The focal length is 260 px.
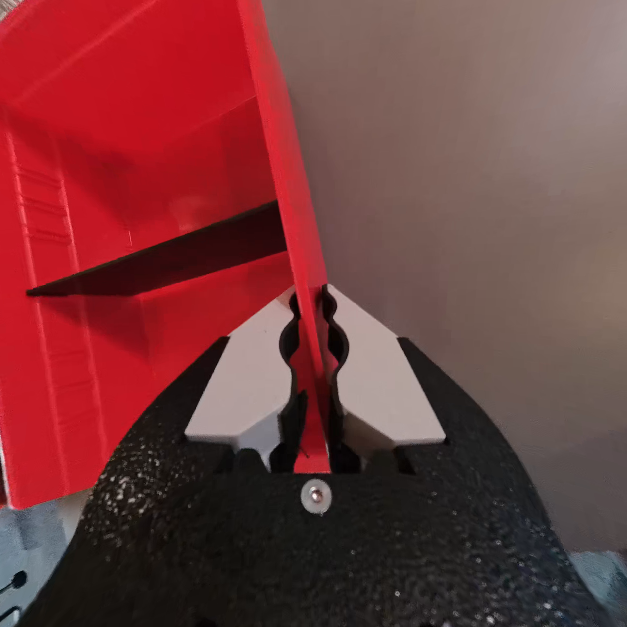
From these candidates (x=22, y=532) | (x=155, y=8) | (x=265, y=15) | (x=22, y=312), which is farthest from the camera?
(x=22, y=532)

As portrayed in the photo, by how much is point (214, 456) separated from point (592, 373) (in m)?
0.210

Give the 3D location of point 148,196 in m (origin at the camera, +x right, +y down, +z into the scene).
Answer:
(-0.156, -0.110, 0.248)

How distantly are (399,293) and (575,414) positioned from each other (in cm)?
12.5

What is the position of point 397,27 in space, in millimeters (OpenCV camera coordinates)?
(59, -201, 184)

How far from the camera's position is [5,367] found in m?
0.166

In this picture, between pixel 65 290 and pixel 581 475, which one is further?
pixel 65 290

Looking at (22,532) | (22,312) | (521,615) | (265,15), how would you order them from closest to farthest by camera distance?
(521,615) → (22,312) → (265,15) → (22,532)

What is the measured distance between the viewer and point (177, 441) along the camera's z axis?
2.46 inches

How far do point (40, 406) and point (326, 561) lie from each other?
0.231 meters

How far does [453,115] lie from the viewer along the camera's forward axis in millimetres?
175

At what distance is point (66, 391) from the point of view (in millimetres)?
191

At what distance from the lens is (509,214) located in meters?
0.167

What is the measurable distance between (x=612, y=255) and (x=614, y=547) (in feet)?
0.558

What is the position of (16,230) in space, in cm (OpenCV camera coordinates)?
(-20.8, -5.8, 18.4)

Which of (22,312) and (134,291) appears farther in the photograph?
(134,291)

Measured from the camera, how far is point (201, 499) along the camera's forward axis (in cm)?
4.9

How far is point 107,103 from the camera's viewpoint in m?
0.199

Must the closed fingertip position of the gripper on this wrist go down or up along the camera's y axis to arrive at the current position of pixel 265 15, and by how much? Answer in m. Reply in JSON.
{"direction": "up", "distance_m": 0.228}

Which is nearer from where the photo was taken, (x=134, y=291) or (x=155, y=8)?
(x=155, y=8)

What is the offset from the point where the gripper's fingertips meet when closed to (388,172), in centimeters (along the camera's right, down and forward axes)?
(5.4, -8.6, 3.6)

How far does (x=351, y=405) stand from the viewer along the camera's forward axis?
71mm

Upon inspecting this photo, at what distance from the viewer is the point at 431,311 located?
18.2 cm

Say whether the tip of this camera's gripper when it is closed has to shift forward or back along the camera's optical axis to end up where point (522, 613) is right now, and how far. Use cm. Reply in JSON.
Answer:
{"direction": "back", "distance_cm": 11.5}

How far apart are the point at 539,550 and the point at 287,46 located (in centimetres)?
30.8

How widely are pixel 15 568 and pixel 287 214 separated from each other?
2.428m

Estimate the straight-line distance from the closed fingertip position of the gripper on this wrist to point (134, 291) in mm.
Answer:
180
